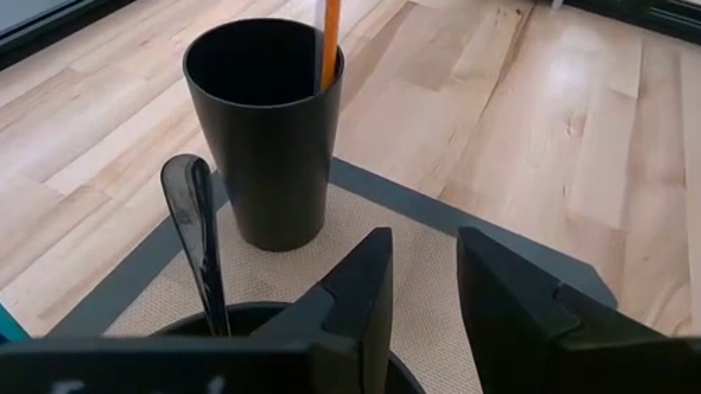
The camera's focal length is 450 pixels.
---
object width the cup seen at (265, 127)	2.6 inches
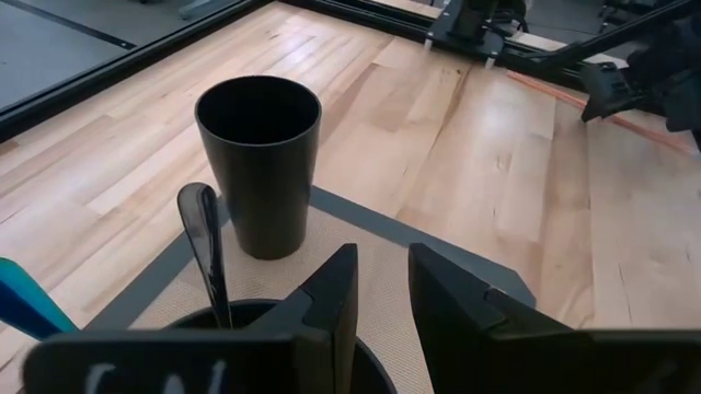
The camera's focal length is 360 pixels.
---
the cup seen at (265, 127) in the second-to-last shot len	5.4 inches
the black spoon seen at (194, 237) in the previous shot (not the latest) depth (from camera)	7.3 inches
